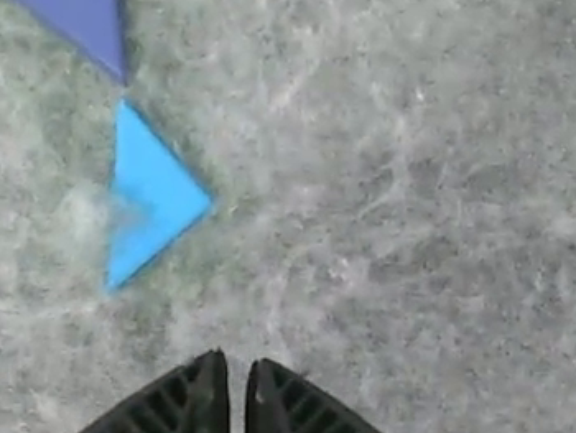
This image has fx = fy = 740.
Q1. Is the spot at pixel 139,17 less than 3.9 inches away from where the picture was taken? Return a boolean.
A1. False

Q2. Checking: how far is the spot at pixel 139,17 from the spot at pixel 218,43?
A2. Around 0.8 inches.

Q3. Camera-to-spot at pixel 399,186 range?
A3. Around 7.7 inches.

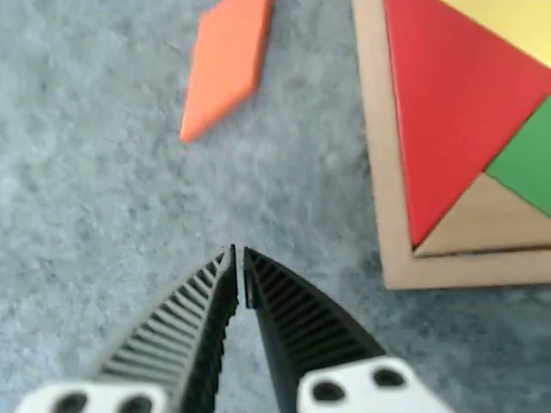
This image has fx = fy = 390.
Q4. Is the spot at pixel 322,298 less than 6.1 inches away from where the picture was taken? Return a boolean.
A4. True

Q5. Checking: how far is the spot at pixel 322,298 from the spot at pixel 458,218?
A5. Around 2.2 inches.

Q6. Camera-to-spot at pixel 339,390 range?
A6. Around 2.9 inches.

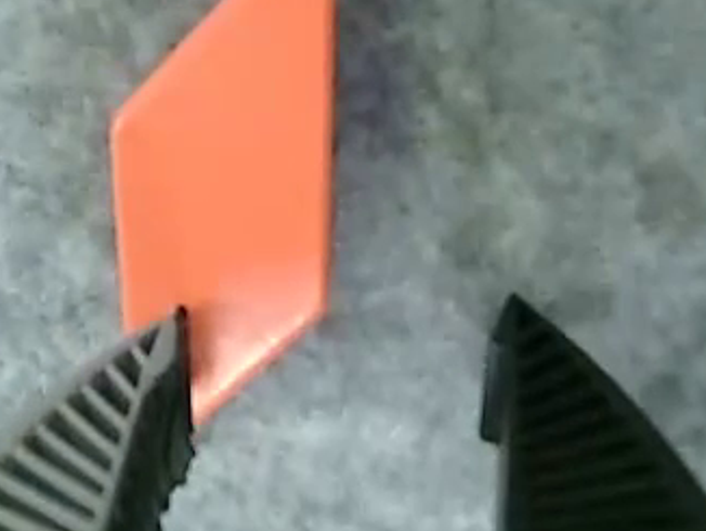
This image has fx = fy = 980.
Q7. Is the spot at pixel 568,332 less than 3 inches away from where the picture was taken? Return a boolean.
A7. False

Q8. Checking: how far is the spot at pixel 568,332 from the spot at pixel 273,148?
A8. Around 1.9 inches.

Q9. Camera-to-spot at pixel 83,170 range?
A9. Around 4.8 inches.

